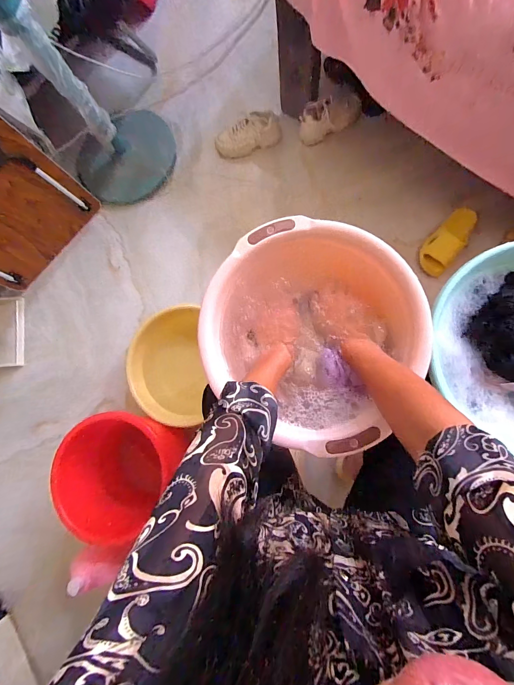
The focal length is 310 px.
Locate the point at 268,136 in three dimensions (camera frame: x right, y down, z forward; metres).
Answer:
(0.042, -0.749, 1.081)

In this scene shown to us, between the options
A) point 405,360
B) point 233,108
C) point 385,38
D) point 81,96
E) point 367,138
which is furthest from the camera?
point 233,108

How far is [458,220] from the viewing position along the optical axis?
3.142 feet

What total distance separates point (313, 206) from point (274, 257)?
2.457ft

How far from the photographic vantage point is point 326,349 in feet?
1.752

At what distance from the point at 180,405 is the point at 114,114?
1.145 metres

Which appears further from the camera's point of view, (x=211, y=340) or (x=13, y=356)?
(x=13, y=356)

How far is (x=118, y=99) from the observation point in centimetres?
115.5

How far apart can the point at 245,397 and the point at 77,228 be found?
1.175 m

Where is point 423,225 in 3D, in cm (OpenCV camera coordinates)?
(59.1, -41.6, 106.3)

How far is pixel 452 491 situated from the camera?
28.1cm

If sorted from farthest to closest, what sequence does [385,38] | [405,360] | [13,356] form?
[13,356] → [385,38] → [405,360]

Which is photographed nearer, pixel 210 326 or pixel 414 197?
pixel 210 326

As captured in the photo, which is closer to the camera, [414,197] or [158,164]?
[414,197]

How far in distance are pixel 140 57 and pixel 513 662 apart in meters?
1.733

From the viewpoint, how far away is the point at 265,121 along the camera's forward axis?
1057 millimetres

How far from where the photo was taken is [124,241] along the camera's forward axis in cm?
120.2

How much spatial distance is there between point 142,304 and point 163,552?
1002 millimetres

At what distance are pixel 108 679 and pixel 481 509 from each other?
0.280 meters

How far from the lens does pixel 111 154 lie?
1206 mm

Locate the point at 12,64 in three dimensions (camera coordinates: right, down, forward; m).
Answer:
(-0.714, -0.815, 0.875)

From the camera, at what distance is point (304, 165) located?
3.669ft

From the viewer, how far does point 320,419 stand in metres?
0.510
